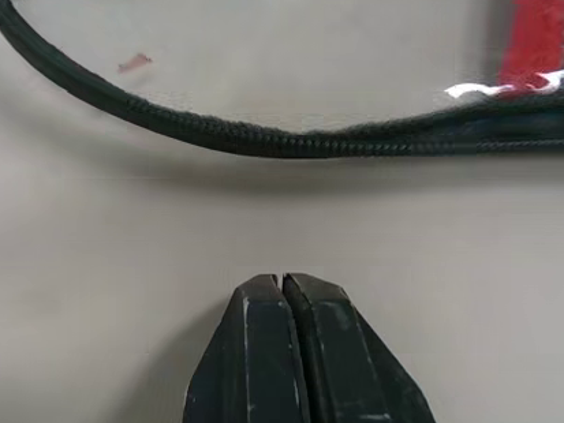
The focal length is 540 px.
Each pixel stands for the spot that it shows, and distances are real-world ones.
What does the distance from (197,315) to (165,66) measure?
6.9cm

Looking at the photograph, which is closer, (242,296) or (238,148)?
(242,296)

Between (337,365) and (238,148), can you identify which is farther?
(238,148)

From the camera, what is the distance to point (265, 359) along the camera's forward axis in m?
0.067

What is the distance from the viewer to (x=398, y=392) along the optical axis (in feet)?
0.217

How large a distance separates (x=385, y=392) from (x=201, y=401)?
0.075 feet

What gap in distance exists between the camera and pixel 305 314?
7.6cm

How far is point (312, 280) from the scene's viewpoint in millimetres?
88

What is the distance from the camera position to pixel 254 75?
136 mm

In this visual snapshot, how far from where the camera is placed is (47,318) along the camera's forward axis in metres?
0.105

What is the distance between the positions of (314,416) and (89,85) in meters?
0.096

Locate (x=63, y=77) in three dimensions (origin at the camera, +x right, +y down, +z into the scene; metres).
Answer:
(-0.053, -0.032, 0.128)

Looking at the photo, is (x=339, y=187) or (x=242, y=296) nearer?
(x=242, y=296)

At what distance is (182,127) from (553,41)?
90mm

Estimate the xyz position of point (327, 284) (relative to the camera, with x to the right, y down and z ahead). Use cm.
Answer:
(0.7, 1.2, 8.6)

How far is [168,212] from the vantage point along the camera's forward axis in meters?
0.115

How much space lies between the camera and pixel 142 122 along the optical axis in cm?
12.0

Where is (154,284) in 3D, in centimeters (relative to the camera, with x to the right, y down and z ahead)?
(-2.6, 1.5, 10.8)

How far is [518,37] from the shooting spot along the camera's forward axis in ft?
0.457

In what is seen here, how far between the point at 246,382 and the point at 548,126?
0.092m
